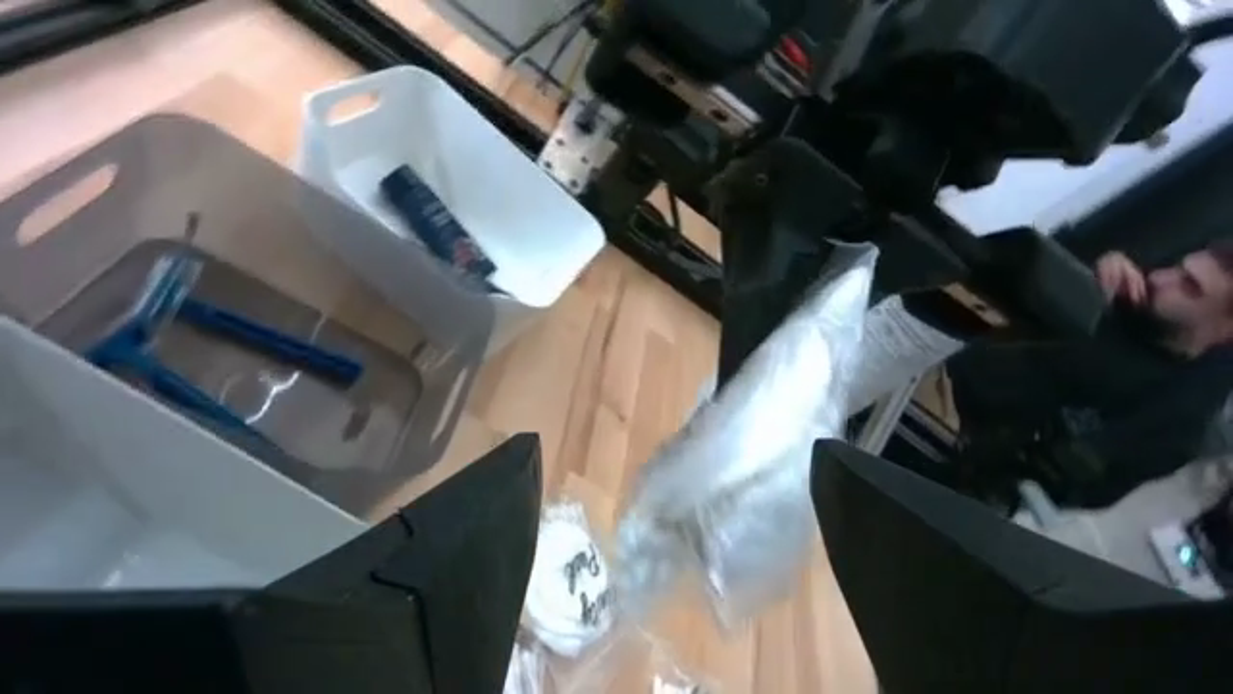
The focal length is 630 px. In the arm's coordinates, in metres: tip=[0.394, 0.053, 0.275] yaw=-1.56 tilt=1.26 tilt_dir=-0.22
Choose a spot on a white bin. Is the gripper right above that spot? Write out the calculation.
White bin: at (472, 184)
Going straight down, the gripper lands: below the picture
Offset right in the picture: about -0.024 m
Offset up in the picture: about 0.399 m
Picture right, in the arm's axes = (cos(yaw), sin(yaw)) = (cos(-1.56), sin(-1.56)) = (0.011, -1.000)
Picture up, in the arm's axes = (-sin(yaw), cos(yaw)) = (1.000, 0.011)
Move = offset right * picture right + offset up * picture up = -0.024 * (0.011, -1.000) + 0.399 * (1.000, 0.011) = (0.399, 0.028) m
Target = tip + move = (0.394, 0.053) + (0.399, 0.028) = (0.793, 0.081) m
Length of the move = sqrt(0.399^2 + 0.028^2) = 0.400 m
Lined up (within 0.02 m)? 0.400 >= 0.02, so no
